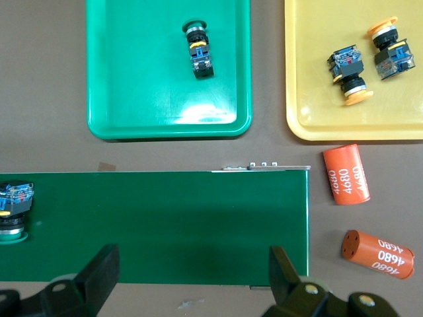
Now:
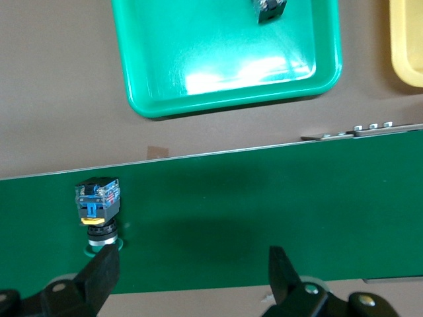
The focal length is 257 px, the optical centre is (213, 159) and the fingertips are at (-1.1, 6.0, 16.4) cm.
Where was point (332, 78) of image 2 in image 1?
[244, 125]
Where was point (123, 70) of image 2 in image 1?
[87, 100]
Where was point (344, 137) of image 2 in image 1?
[240, 170]
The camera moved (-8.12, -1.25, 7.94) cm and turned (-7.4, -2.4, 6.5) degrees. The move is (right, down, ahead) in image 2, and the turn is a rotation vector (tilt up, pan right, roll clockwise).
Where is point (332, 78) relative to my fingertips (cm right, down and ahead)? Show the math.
In image 1: (244, 125)
Lens distortion: small
With the camera's turn undone = (244, 125) rotated by (7.4, 2.4, -6.5) degrees = (250, 86)
Parallax in x = 250 - 332 = -82 px
Pixels from centre = 250 - 213 = 37 px
Depth = (focal length * move right - pixels from centre * move ahead) / parallax = (257 * (-8.12) - 37 * 7.94) / (-82) = (-2086.84 - 293.78) / (-82) = -2380.62 / (-82) = 29.0 cm
Right of the camera ≈ 13.6 cm
Down from the camera ≈ -9.2 cm
Offset = (right, down, depth) - fingertips = (13.6, -9.2, 29.0) - (-1.1, 6.0, 16.4) = (14.7, -15.2, 12.6) cm
Between the fingers? no
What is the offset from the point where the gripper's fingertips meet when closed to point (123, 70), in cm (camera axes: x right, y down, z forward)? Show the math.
In image 1: (87, 100)
Lens distortion: small
With the camera's turn undone = (87, 100) rotated by (7.4, 2.4, -6.5) degrees = (88, 80)
Parallax in x = 88 - 123 = -35 px
Pixels from centre = 88 - 213 = -125 px
Depth = (focal length * move right - pixels from centre * move ahead) / parallax = (257 * (-8.12) - (-125) * 7.94) / (-35) = (-2086.84 - (-992.5)) / (-35) = -1094.34 / (-35) = 31.3 cm
Right of the camera = (x - centre x) * depth / focal length = (123 - 213) * 31.3 / 257 = -11.0 cm
Down from the camera = (y - centre y) * depth / focal length = (70 - 159) * 31.3 / 257 = -10.8 cm
Offset = (right, down, depth) - fingertips = (-11.0, -10.8, 31.3) - (-1.1, 6.0, 16.4) = (-9.9, -16.8, 14.9) cm
Between the fingers? no
